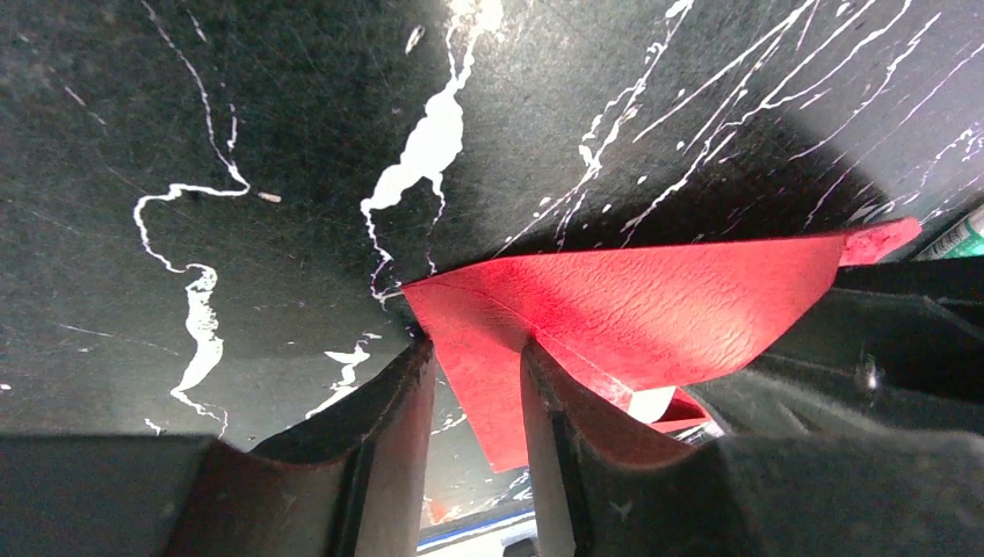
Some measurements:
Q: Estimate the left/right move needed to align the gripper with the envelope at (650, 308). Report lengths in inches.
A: 2.1 in right
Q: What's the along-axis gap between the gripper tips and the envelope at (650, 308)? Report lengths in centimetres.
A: roughly 1.1 cm
